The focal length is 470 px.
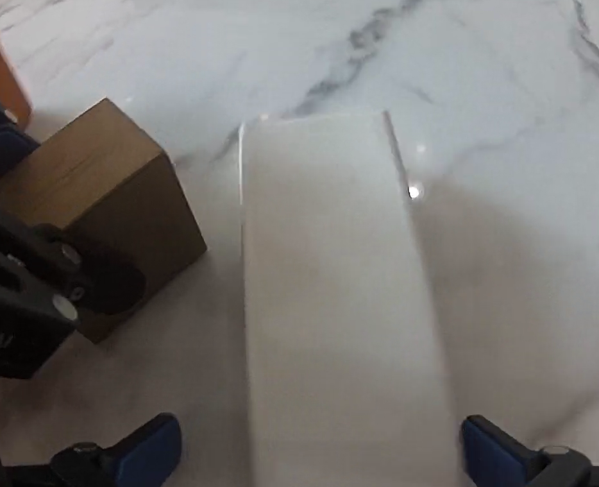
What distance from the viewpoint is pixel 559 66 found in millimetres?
245

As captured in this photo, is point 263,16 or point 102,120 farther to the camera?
point 263,16

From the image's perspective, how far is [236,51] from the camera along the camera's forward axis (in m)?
0.25

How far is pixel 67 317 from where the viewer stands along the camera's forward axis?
10.3cm

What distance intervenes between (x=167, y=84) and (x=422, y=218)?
0.15m

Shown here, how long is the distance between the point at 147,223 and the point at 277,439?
3.07 inches

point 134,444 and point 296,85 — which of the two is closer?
point 134,444

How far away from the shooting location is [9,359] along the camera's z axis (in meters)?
0.09

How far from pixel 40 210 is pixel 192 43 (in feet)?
0.55

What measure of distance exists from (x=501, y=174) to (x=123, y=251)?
0.523 ft

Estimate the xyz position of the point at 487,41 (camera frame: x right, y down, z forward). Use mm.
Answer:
(109, -124, 255)

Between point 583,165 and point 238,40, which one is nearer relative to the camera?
point 583,165

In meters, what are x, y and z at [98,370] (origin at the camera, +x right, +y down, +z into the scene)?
(-0.075, 0.045, 0.164)

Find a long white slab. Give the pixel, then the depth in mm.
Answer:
[337,286], 137 mm

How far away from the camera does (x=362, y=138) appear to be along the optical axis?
0.18 meters

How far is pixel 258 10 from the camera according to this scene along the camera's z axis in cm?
27.5

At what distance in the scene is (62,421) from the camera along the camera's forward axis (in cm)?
15.4

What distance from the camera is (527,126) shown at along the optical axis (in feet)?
0.71
